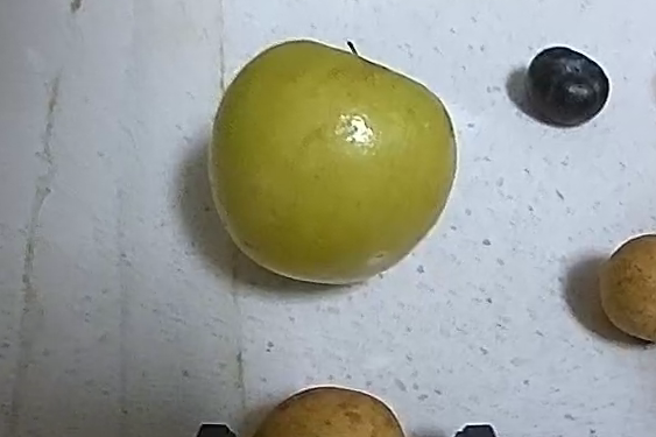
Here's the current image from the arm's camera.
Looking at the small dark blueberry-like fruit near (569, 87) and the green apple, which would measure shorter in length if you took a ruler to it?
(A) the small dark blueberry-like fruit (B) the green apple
A
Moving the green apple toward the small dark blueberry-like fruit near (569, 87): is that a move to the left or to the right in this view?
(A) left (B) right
B
